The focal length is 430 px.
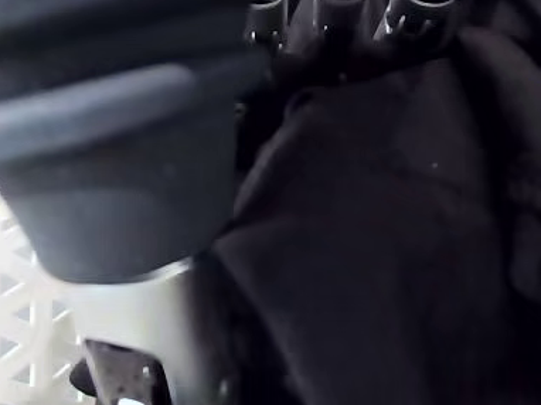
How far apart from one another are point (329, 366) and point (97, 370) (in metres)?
0.040

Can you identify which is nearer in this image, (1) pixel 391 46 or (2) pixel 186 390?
(2) pixel 186 390

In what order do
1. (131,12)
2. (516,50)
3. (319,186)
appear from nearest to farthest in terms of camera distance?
(131,12)
(319,186)
(516,50)

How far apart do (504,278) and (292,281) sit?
5.5 centimetres

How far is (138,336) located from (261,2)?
0.239ft

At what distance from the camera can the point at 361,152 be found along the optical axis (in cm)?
10.5

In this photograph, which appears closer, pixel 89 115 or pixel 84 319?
pixel 89 115

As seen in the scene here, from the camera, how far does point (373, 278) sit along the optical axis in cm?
9.0

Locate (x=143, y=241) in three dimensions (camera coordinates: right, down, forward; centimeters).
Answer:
(-1.8, 0.6, 6.2)

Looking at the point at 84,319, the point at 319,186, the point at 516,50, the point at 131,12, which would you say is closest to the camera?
the point at 131,12

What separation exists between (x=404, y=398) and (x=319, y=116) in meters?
0.064

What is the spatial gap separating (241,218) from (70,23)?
4.8cm

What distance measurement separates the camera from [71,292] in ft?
0.224

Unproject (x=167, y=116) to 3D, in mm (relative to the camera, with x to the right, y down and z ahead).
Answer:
(-12, -11, 52)

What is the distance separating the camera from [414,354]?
0.086m

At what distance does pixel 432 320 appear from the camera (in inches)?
3.63

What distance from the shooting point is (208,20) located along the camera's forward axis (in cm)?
5.1

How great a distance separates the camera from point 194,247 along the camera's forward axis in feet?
0.220

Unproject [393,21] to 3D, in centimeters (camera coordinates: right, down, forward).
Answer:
(3.0, -4.4, 10.4)

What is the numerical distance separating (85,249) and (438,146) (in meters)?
0.087

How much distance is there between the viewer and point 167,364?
0.073 metres

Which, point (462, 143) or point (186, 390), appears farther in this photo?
point (462, 143)

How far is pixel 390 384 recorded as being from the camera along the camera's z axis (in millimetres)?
81
